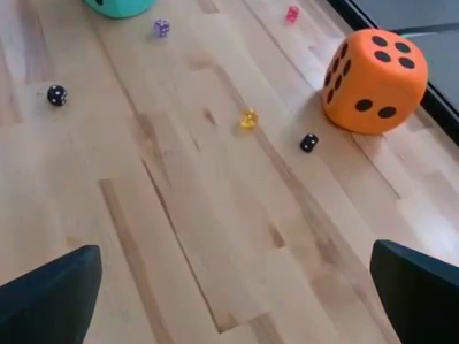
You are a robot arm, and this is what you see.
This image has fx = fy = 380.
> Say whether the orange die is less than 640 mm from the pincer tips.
yes
